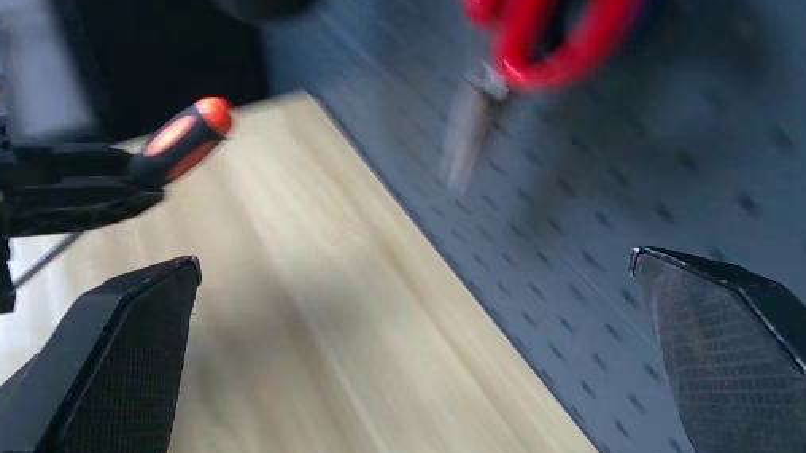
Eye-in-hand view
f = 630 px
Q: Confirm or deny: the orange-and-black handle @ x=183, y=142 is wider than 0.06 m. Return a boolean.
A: false
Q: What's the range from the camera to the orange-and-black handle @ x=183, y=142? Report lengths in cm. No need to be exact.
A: ~31 cm
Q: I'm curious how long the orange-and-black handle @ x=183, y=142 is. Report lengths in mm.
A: ~59 mm
